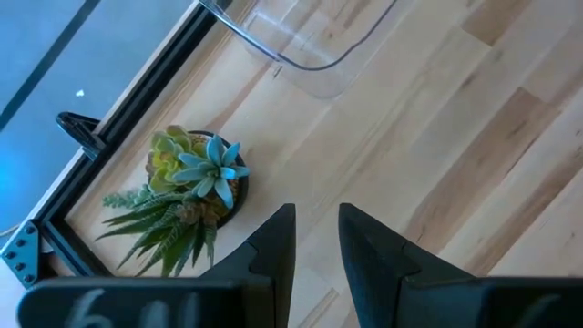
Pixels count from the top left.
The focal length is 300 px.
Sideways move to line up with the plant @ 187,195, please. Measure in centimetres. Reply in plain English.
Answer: From here, 9.7 centimeters left.
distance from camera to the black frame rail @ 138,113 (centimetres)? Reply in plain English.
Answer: The depth is 36.8 centimeters.
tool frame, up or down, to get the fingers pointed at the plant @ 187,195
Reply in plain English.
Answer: It's down.
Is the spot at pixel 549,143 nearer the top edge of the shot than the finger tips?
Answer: Yes.
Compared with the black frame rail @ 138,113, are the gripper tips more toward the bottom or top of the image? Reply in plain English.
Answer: The gripper tips are nearer the bottom of the image than the black frame rail @ 138,113.
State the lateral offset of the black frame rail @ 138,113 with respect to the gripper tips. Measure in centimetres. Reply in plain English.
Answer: Looks like 20.7 centimeters left.
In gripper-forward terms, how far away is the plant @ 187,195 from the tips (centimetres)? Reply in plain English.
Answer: Approx. 12.1 centimeters.
